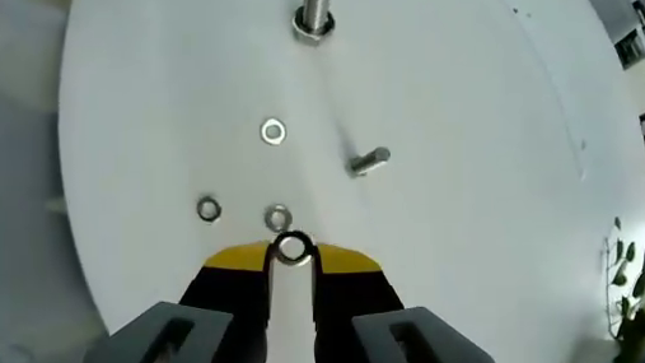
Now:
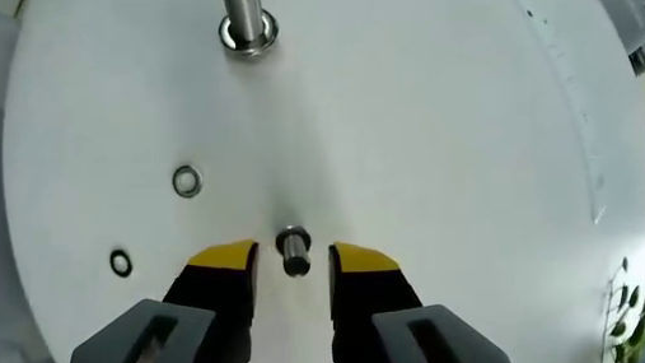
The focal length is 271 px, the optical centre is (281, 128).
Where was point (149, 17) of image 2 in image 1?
[217, 8]
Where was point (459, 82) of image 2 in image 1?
[458, 62]
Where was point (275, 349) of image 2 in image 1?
hidden
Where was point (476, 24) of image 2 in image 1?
[469, 19]
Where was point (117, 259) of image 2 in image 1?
[203, 207]
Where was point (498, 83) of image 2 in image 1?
[487, 63]
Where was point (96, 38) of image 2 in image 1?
[164, 24]
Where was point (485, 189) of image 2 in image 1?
[484, 139]
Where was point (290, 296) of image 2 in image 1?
[355, 218]
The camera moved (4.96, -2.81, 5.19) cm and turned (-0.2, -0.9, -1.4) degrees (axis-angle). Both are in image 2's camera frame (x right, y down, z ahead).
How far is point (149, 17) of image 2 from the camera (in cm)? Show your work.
In image 1: (217, 8)
Lens distortion: too large to triangulate
Estimated depth: about 18.3 cm
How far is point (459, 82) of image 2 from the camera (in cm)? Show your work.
In image 1: (458, 62)
Lens distortion: too large to triangulate
Estimated depth: about 16.5 cm
